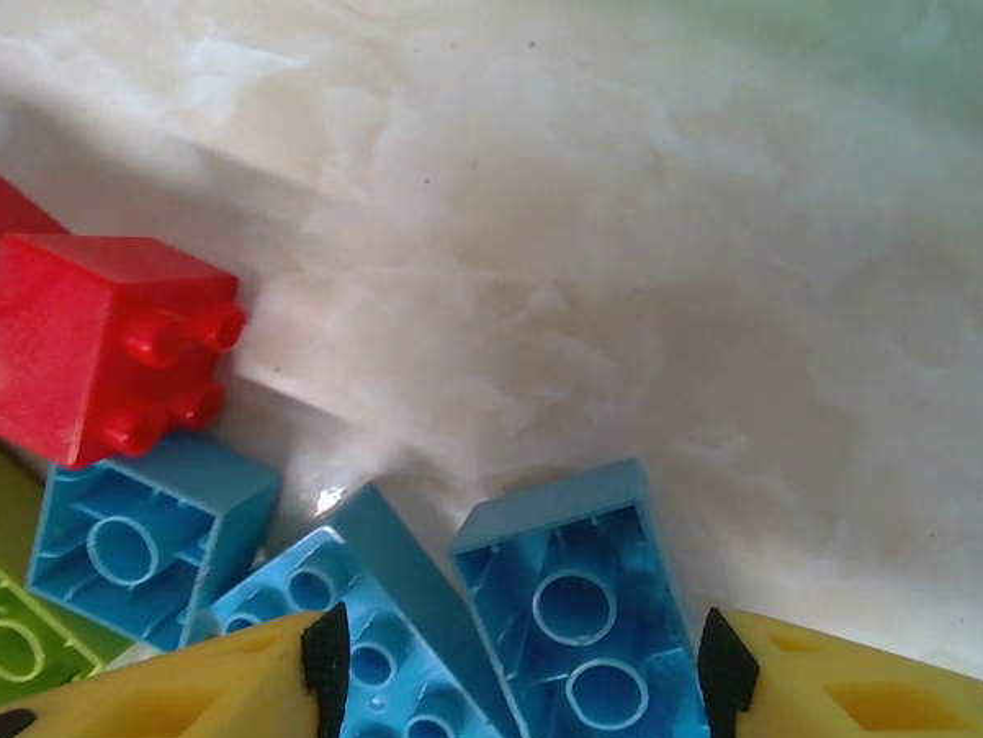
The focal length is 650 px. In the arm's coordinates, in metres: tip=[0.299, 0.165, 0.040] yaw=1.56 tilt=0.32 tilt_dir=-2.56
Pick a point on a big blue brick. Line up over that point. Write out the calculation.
Big blue brick: pixel (429, 719)
Going straight down, the gripper lands at: (535, 603)
Error right in the picture ≈ -0.018 m
Error up in the picture ≈ -0.021 m
Picture right, in the arm's axes = (cos(yaw), sin(yaw)) = (cos(1.56), sin(1.56)) = (0.011, 1.000)
Picture up, in the arm's axes = (-sin(yaw), cos(yaw)) = (-1.000, 0.011)
Move = error right × picture right + error up × picture up = -0.018 × (0.011, 1.000) + (-0.021) × (-1.000, 0.011) = (0.021, -0.018) m
New position = tip + move = (0.299, 0.165) + (0.021, -0.018) = (0.320, 0.147) m
Length of the move = √(0.021² + (-0.018)²) = 0.028 m
Lined up to begin with (within 0.02 m)? 0.028 ≥ 0.02, so no
